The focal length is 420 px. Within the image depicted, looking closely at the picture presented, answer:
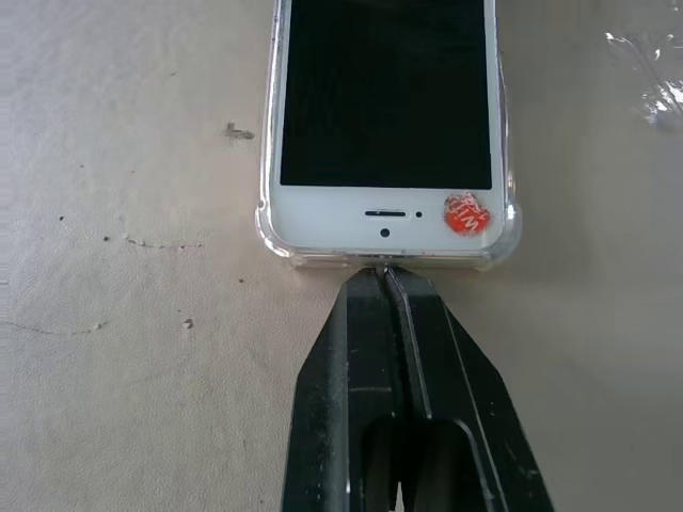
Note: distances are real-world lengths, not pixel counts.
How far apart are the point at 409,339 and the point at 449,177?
5.0cm

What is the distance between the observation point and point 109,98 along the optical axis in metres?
0.12

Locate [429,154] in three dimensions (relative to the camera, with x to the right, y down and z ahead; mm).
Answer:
(22, -26, 104)

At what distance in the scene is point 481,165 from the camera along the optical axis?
10.2 cm

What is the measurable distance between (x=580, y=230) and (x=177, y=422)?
0.11m

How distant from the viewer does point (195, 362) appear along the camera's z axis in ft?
0.32

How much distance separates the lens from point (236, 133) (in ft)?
0.36

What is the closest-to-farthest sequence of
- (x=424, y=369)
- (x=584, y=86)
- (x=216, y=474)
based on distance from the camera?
1. (x=424, y=369)
2. (x=216, y=474)
3. (x=584, y=86)

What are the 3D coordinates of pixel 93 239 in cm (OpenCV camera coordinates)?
(-6.3, -0.5, 10.6)

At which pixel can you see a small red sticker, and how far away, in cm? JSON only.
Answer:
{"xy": [465, 212], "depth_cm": 10.0}

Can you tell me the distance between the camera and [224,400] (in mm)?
95

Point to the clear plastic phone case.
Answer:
(281,242)

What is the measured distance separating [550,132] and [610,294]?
4.4cm

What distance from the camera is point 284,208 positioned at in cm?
10.2

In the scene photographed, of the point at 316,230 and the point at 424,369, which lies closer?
the point at 424,369

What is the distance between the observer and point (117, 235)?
106 mm

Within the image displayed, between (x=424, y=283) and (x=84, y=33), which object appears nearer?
(x=424, y=283)

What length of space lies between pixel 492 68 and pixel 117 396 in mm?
120

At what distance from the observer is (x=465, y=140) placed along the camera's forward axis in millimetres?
104
